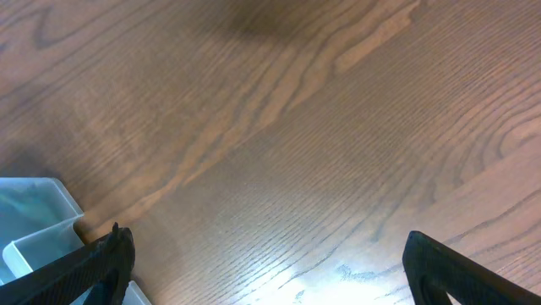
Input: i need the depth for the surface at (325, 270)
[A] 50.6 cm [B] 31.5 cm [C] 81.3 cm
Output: [B]
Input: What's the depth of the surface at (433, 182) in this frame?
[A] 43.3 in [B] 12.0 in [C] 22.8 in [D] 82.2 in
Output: [B]
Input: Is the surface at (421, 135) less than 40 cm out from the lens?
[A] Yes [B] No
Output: [A]
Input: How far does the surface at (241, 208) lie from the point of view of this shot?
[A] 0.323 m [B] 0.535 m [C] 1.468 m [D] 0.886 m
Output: [A]
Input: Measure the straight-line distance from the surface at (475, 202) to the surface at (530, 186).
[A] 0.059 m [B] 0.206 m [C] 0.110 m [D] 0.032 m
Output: [A]
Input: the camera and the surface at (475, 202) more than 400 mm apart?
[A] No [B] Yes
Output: [A]
